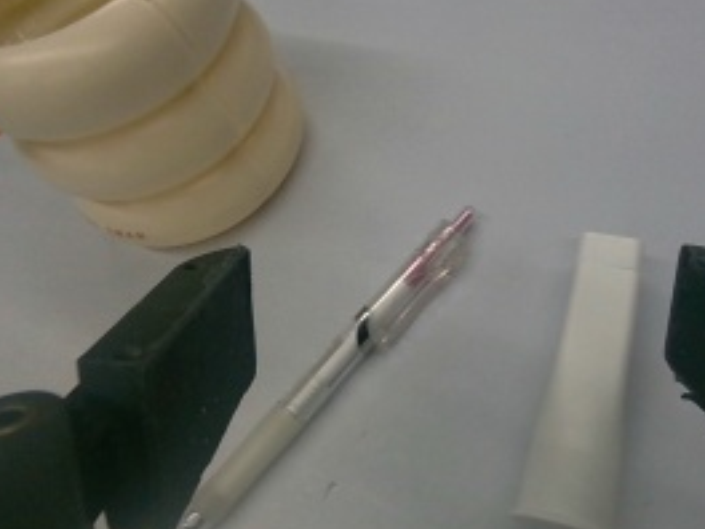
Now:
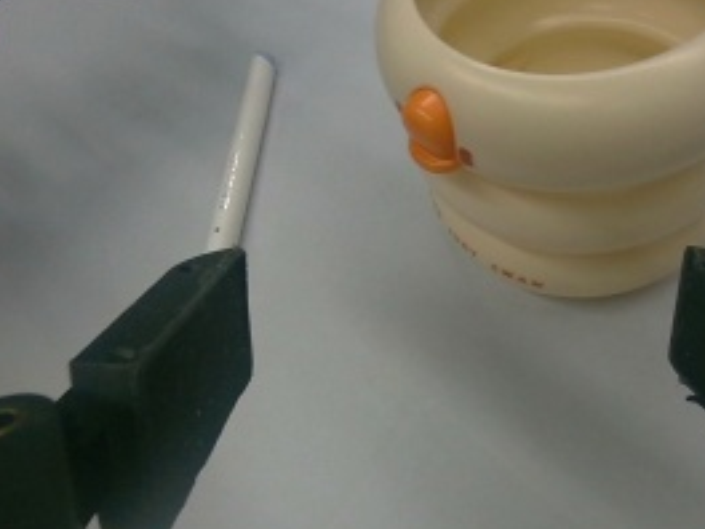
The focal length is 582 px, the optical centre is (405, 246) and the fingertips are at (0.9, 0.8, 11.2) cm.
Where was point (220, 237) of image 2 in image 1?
out of view
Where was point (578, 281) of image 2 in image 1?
[169, 227]
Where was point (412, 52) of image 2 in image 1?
out of view
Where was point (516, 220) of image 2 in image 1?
[74, 174]
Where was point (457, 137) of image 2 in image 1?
out of view
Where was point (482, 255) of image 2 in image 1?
[98, 222]
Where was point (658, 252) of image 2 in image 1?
[224, 189]
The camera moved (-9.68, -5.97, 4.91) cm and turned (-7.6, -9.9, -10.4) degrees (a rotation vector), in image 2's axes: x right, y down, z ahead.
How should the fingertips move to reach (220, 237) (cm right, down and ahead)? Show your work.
In image 1: out of view, so can't triangulate
Depth by eye ≈ 24.2 cm
Right of the camera = (x - centre x) · depth / focal length = (220 - 405) · 24.2 / 582 = -7.7 cm
Down from the camera = (y - centre y) · depth / focal length = (237 - 246) · 24.2 / 582 = -0.4 cm
Offset = (right, down, depth) - fingertips = (-7.7, -0.4, 24.2) - (0.9, 0.8, 11.2) = (-8.6, -1.2, 13.0) cm
Between the fingers? no
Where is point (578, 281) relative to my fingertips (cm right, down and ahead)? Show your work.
In image 1: (169, 227)
Lens distortion: small
With the camera's turn undone = (169, 227) rotated by (7.6, 9.9, 10.4) degrees = (290, 120)
Parallax in x = 290 - 578 = -288 px
Pixels from centre = 290 - 405 = -115 px
Depth = (focal length · move right - pixels from centre · move ahead) / parallax = (582 · (-9.68) - (-115) · 4.91) / (-288) = (-5633.76 - (-564.65)) / (-288) = -5069.11 / (-288) = 17.6 cm
Right of the camera = (x - centre x) · depth / focal length = (578 - 405) · 17.6 / 582 = 5.2 cm
Down from the camera = (y - centre y) · depth / focal length = (281 - 246) · 17.6 / 582 = 1.1 cm
Offset = (right, down, depth) - fingertips = (5.2, 1.1, 17.6) - (0.9, 0.8, 11.2) = (4.3, 0.3, 6.4) cm
Between the fingers? no
